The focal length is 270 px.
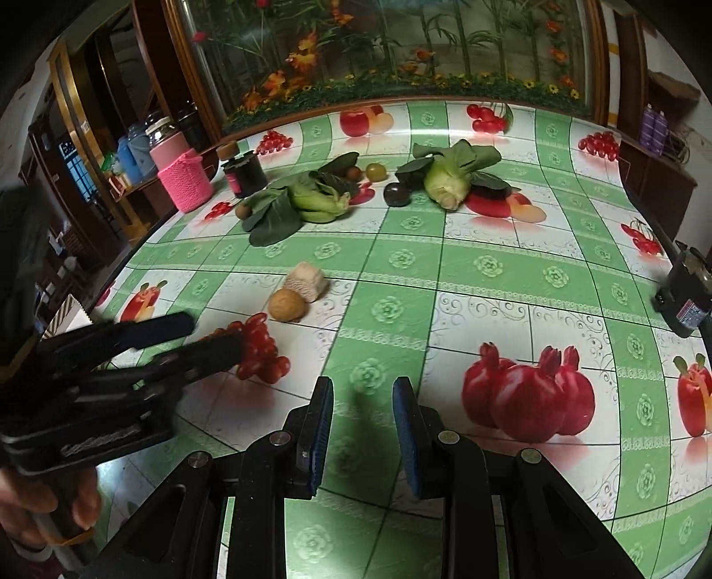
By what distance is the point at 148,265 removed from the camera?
0.324 meters

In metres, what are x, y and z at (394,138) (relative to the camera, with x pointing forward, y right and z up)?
(0.360, 0.055, 0.277)

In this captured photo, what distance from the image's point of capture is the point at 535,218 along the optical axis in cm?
22.1

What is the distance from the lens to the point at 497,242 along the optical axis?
8.11 inches

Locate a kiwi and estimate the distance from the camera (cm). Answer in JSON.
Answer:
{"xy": [243, 210], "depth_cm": 29.8}

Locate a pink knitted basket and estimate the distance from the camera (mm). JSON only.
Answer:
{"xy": [185, 185], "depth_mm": 364}

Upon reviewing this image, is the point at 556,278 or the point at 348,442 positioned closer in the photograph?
the point at 348,442

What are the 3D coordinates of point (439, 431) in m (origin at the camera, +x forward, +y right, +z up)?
(0.082, 0.027, -0.038)

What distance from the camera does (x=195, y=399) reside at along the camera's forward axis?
168 mm

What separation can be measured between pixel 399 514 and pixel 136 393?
126mm

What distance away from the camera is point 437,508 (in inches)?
4.18

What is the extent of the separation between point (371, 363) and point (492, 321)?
83mm

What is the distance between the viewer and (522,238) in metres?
0.206

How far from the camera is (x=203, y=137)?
1.015 metres

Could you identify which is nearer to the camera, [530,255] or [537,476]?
[537,476]

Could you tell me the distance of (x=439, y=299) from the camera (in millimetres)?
182

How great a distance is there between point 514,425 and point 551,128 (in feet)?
1.353

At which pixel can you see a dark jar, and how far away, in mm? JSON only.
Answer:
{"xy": [244, 175], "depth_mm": 342}

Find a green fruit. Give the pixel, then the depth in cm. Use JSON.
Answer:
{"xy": [376, 172], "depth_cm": 29.8}

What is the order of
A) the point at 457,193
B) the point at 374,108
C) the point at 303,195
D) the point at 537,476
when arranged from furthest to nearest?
1. the point at 374,108
2. the point at 303,195
3. the point at 457,193
4. the point at 537,476

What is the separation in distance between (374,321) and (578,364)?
5.52 inches

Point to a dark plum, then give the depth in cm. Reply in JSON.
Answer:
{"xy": [397, 194], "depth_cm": 25.3}

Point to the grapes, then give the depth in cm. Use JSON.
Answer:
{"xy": [260, 350], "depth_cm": 18.4}
